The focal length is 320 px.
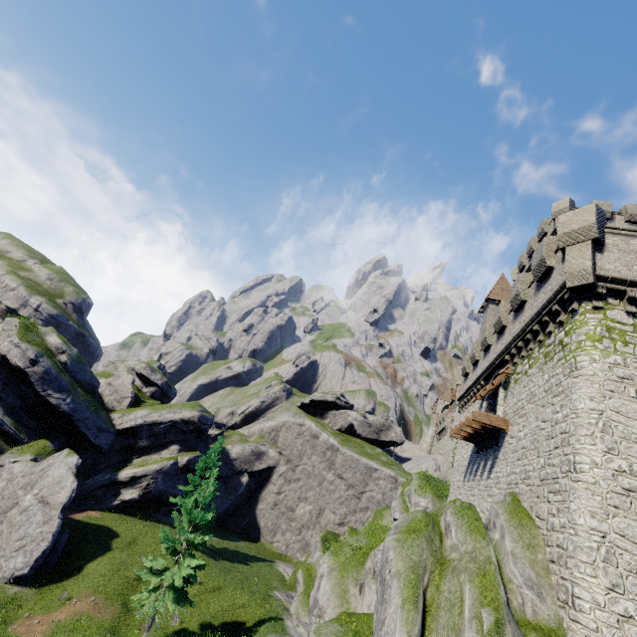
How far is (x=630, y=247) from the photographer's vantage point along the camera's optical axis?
12922mm

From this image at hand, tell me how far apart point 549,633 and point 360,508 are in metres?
35.7

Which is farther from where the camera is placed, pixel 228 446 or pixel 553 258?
pixel 228 446

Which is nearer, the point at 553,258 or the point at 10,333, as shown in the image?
the point at 553,258

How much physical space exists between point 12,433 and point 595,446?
4423cm

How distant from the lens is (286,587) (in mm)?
33031

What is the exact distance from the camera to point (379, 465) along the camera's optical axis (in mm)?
43250

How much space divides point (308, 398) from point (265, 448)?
10.8 metres

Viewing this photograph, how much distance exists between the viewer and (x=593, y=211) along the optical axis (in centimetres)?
1328

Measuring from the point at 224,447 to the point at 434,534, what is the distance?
1640 inches

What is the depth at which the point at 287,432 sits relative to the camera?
51344 millimetres

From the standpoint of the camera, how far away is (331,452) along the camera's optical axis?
46531 millimetres

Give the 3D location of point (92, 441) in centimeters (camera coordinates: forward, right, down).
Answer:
(3428, -2437, 1323)

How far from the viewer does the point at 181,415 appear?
1561 inches

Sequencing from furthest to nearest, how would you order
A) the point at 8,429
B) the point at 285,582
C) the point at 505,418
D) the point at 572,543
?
1. the point at 285,582
2. the point at 8,429
3. the point at 505,418
4. the point at 572,543

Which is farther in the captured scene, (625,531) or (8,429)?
(8,429)

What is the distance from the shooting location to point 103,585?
2539 cm

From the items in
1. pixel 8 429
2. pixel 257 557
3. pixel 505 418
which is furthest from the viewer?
pixel 257 557

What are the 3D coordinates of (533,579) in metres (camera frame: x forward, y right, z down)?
(10.05, 6.80, 8.25)

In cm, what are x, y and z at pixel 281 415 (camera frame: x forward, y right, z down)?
(5616, -658, 1711)

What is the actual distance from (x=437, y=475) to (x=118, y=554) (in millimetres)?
39850

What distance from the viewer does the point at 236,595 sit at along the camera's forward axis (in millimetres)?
27812

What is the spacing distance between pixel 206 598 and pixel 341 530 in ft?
61.8
